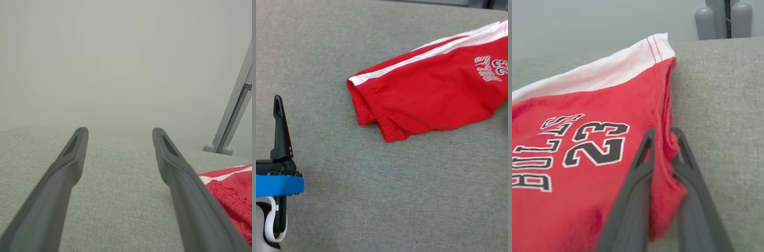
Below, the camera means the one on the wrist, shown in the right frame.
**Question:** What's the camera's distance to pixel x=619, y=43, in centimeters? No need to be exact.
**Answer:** Estimated at 56 centimeters.

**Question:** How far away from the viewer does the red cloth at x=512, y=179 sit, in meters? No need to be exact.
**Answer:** That's 0.13 meters.

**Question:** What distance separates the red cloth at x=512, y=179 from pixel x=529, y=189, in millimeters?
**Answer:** Roughly 16 millimeters in a straight line.

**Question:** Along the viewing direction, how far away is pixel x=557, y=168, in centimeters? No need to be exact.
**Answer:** Maybe 13 centimeters.

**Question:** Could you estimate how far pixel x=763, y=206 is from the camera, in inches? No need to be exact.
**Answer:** It's 4 inches away.

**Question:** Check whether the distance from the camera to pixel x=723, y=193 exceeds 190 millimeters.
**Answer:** No

